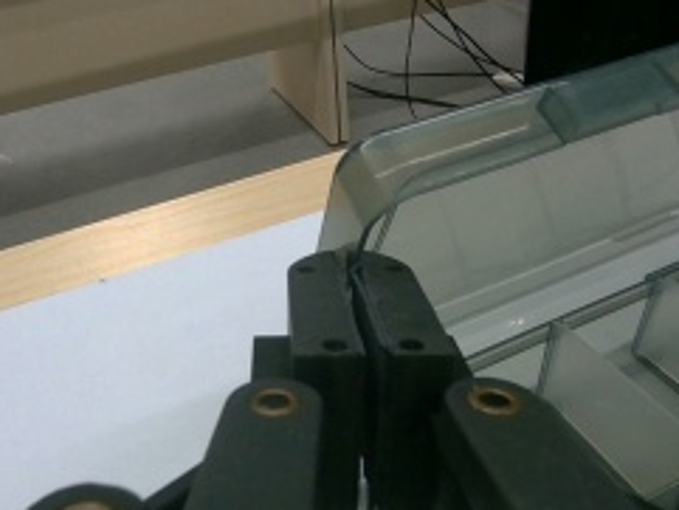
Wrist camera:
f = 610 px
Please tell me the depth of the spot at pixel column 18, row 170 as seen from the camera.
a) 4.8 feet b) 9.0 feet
a
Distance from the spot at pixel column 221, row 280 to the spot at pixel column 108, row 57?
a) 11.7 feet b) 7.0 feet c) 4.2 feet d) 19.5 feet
c
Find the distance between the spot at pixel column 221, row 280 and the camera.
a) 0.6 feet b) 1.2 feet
b
